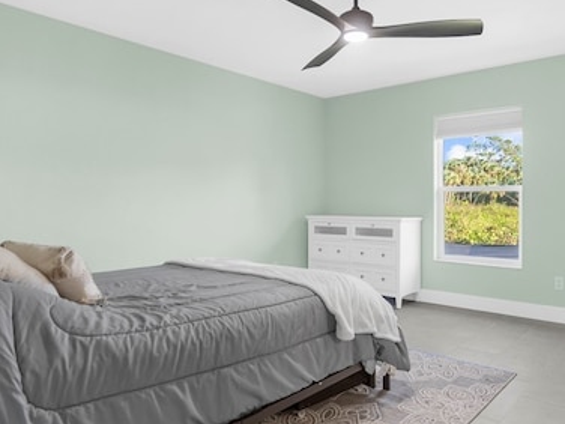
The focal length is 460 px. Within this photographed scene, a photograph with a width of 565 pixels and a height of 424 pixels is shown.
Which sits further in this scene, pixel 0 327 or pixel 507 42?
pixel 507 42

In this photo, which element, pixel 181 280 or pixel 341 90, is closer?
pixel 181 280

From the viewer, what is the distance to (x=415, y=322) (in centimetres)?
421

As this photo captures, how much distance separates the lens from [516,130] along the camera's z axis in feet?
14.3

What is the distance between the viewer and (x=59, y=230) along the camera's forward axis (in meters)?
3.63

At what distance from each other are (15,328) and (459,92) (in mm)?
4487

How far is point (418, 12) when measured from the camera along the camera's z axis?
3.15m

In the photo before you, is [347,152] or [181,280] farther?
[347,152]

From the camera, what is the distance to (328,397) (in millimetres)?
2630

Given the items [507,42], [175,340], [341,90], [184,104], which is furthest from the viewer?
[341,90]

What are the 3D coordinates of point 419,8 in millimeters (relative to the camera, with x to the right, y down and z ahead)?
(966, -1425, 3078)

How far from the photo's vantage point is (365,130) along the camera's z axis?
549 cm

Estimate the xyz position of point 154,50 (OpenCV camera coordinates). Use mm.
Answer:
(-1129, -1449, 4170)

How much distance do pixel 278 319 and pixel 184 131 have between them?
279 cm

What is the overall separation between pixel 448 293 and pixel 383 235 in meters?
0.94

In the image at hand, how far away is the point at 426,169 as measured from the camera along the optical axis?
4.97 metres

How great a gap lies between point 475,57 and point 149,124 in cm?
306

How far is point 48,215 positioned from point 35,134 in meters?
0.60

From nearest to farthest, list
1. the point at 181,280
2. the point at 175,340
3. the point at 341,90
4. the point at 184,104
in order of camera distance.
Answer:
the point at 175,340
the point at 181,280
the point at 184,104
the point at 341,90

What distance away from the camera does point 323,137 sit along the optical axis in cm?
595

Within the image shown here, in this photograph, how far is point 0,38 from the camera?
3320 millimetres

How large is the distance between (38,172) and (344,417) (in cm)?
273

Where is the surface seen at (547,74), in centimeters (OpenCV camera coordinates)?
(251, -130, 407)
